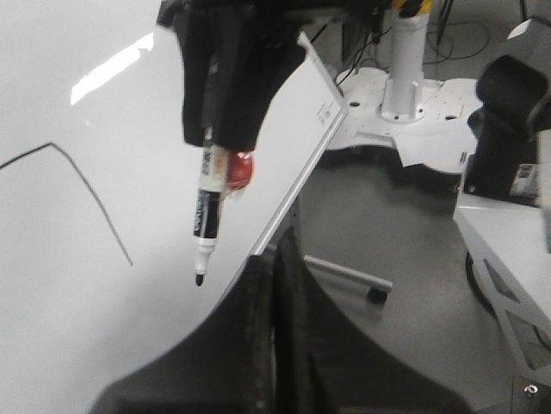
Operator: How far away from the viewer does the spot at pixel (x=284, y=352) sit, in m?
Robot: around 0.091 m
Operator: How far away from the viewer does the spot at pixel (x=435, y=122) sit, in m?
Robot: around 1.587 m
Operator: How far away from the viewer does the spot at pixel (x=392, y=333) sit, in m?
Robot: around 1.200 m
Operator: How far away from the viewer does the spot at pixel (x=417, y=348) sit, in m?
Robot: around 1.160 m
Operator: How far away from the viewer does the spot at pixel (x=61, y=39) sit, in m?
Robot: around 0.452 m
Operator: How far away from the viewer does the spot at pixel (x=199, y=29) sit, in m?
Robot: around 0.223 m
